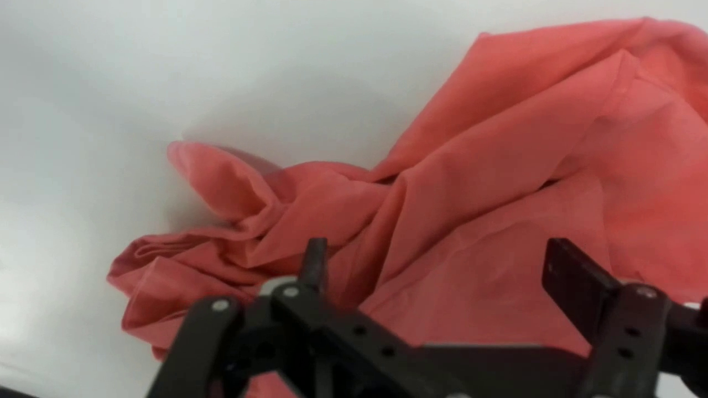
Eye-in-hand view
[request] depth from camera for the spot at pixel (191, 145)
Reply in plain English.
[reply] About 18.8 cm from the camera.
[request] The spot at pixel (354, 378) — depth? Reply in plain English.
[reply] I'd say 8.4 cm.
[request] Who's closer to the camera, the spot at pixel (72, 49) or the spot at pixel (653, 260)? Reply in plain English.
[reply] The closer one is the spot at pixel (72, 49).
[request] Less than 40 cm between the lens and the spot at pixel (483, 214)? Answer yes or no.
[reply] Yes
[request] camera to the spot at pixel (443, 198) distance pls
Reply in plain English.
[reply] It's 18.8 cm away.
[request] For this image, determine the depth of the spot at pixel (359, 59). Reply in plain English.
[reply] The depth is 18.4 cm.
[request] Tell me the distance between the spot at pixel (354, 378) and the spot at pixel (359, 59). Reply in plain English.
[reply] It's about 14.2 cm.
